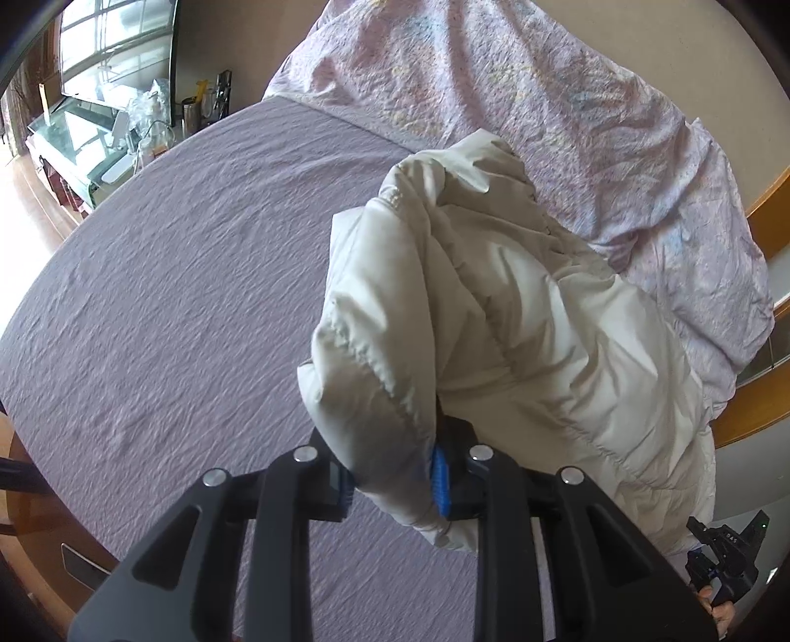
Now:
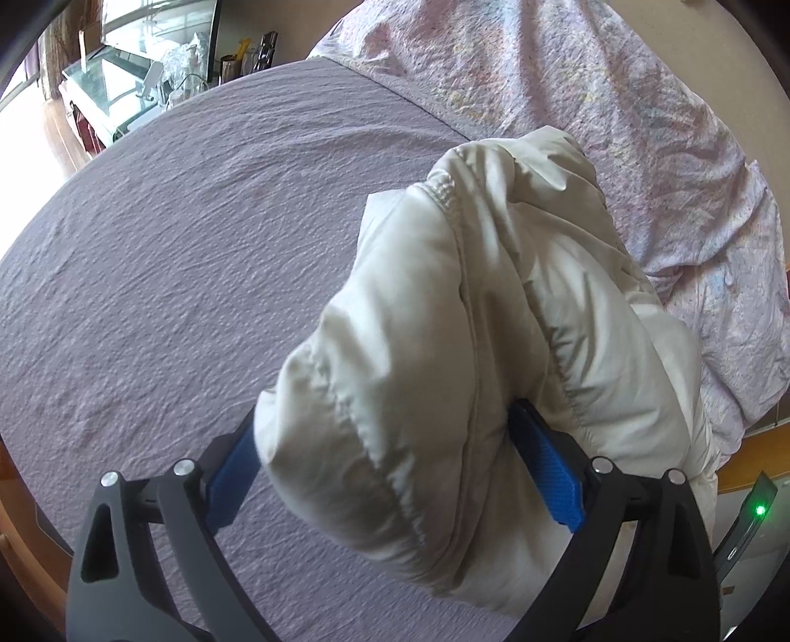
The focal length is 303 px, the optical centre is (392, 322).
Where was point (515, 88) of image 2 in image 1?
[451, 99]
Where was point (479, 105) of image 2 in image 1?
[421, 120]
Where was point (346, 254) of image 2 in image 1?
[321, 270]
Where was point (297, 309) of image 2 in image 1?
[288, 318]
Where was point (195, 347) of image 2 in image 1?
[211, 359]
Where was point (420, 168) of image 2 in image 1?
[374, 187]
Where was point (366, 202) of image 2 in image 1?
[331, 223]
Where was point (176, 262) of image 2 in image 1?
[184, 295]
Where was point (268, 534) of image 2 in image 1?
hidden
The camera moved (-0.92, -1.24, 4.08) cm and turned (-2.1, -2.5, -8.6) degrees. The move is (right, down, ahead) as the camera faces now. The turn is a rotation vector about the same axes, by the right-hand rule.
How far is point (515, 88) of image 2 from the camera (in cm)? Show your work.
In image 1: (451, 99)
Lens distortion: too large to triangulate
Depth by eye ≈ 23.2 cm
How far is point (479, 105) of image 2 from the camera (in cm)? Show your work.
In image 1: (421, 120)
Lens distortion: too large to triangulate
Depth by eye ≈ 26.5 cm
